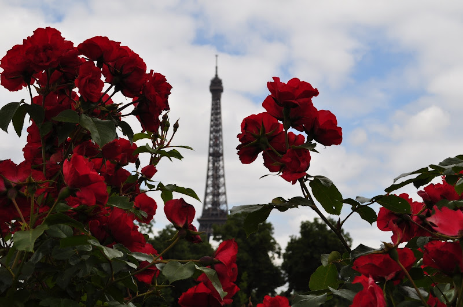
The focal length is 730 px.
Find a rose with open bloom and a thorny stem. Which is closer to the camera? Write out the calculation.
Rose with open bloom: at (384, 265), depth ~ 95.3 cm
Thorny stem: at (323, 216), depth ~ 114.1 cm
Comparison: 95.3 < 114.1
Answer: rose with open bloom
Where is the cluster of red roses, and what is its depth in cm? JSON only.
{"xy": [278, 126], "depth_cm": 119.3}
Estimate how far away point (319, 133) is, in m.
1.171
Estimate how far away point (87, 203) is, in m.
1.074
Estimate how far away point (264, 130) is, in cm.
116.3
